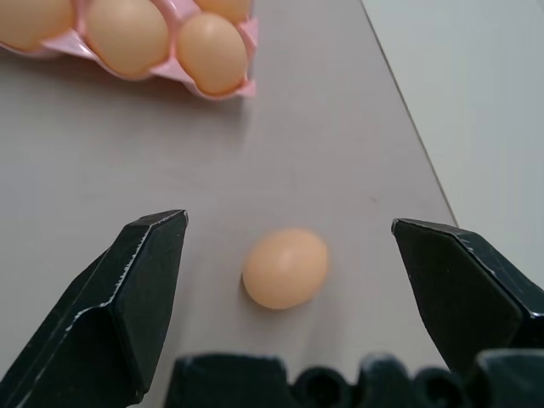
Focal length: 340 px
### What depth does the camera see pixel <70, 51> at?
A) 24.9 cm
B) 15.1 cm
B

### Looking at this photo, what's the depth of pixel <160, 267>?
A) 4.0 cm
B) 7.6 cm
B

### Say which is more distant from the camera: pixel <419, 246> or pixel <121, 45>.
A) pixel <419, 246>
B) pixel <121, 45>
B

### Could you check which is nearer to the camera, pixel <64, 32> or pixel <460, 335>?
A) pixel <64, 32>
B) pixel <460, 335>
B

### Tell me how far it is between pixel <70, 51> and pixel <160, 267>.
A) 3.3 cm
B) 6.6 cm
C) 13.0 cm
C

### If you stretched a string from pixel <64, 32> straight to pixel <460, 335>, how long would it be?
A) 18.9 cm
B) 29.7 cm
A

